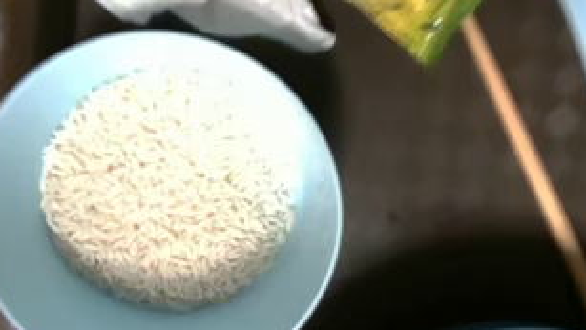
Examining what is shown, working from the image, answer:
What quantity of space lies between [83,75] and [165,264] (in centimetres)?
7.6

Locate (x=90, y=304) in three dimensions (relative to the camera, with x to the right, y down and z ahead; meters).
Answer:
(-0.075, 0.052, 0.242)

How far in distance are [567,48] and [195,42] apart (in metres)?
0.149

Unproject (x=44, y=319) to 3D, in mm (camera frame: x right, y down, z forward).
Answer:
(-86, 54, 228)

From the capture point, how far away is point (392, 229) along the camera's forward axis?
0.255 meters

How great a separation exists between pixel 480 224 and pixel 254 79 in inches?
4.39

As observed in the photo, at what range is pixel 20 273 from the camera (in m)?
0.224

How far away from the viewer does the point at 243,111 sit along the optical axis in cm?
23.4

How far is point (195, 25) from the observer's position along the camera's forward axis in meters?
0.241

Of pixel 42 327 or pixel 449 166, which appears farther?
pixel 449 166

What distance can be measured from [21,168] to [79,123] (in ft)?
0.082

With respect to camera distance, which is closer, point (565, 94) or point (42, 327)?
point (42, 327)

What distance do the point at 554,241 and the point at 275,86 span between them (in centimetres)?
13.6

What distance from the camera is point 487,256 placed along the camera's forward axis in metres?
0.256

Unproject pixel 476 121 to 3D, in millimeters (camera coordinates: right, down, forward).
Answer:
(76, -18, 249)

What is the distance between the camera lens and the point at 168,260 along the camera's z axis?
244mm

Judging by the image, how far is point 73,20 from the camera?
24.5 cm

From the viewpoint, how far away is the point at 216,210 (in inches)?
9.54

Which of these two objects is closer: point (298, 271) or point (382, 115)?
point (298, 271)

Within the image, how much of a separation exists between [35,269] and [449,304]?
0.531 feet

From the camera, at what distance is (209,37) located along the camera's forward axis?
0.246 metres
